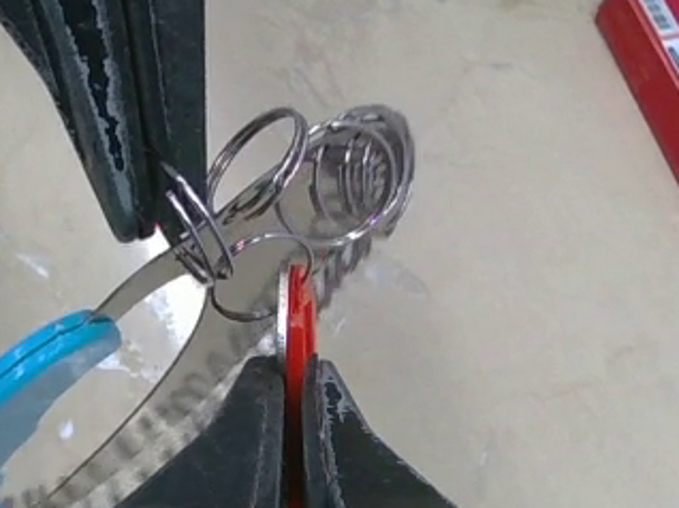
Which one is more distant from the lens: the spot at pixel <637, 400> or the spot at pixel <402, 472>? The spot at pixel <637, 400> is further.
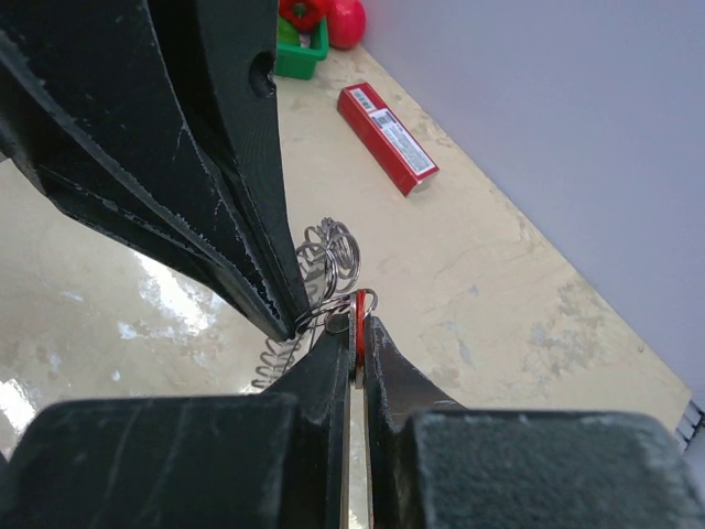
Which one is more distant from the lens: the spot at pixel <665, 90> or the spot at pixel <297, 367>? The spot at pixel <665, 90> is further.
